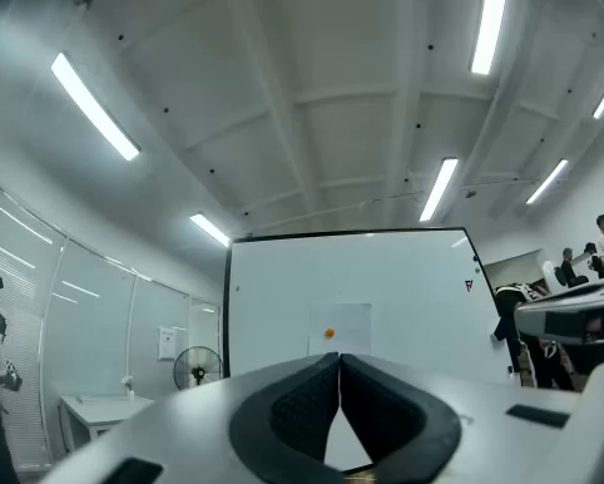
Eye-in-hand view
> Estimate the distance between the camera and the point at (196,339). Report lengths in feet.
11.7
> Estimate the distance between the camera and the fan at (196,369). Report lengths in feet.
9.7
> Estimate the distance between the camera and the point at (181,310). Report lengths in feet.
11.2
